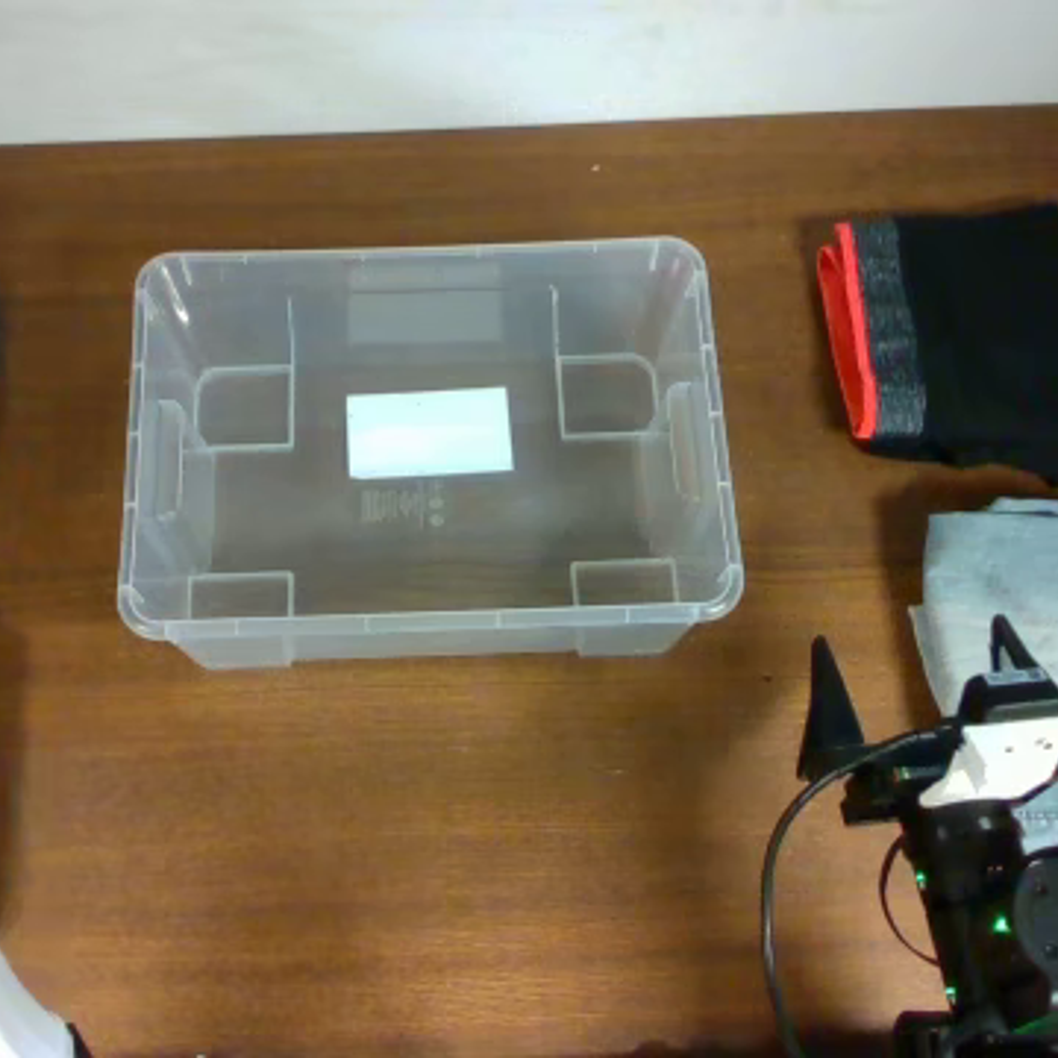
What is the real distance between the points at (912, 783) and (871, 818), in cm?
5.4
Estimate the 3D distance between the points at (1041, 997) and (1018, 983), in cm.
2.5
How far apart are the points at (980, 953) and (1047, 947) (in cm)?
5.4
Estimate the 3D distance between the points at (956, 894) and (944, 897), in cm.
1.4
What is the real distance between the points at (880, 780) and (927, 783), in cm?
2.4
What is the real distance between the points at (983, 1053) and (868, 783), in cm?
13.8
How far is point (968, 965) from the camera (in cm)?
66.8
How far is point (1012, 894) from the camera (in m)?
0.604
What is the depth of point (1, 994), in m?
0.629
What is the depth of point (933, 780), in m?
0.696
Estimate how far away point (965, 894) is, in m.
0.686
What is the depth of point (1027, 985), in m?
0.610
